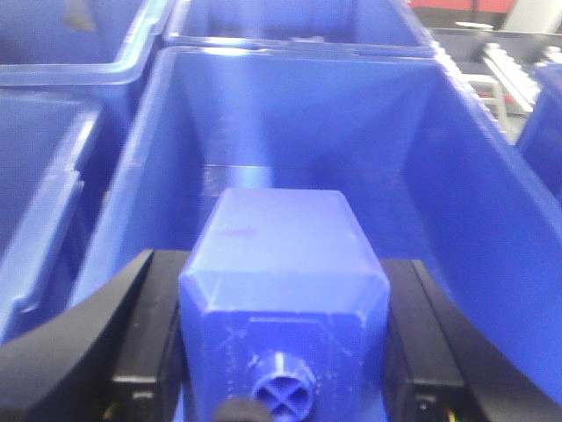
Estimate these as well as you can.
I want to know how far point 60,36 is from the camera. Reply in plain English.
69.4 centimeters from the camera.

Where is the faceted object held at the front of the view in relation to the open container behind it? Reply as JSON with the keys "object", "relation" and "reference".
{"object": "faceted object", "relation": "in front of", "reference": "open container"}

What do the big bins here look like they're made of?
Probably plastic

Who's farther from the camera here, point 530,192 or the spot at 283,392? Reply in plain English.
Point 530,192 is deeper.

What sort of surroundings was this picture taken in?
It looks like a storage or sorting area with several large blue bins set close together.

